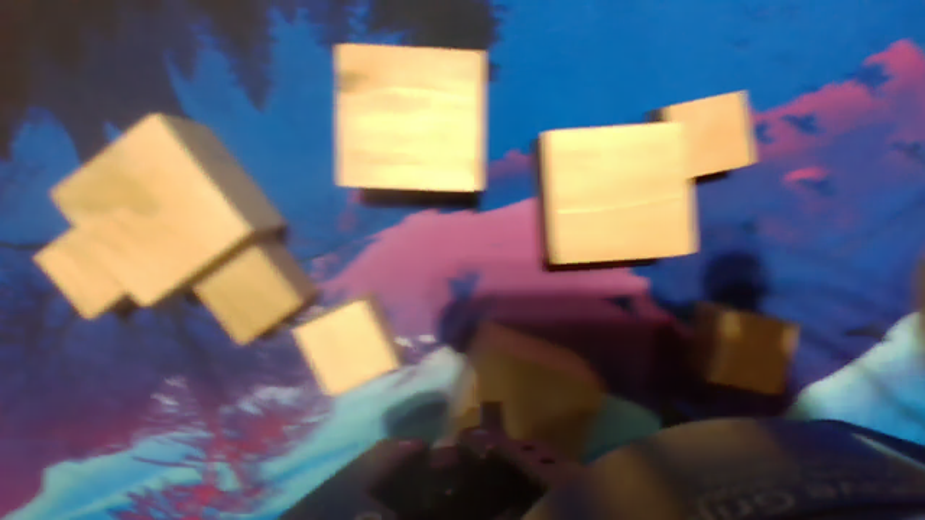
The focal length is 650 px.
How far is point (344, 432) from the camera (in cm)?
28.8
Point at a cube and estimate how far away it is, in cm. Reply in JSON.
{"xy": [412, 88], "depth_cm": 22.6}
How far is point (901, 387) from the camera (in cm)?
29.5
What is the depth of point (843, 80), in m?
0.280
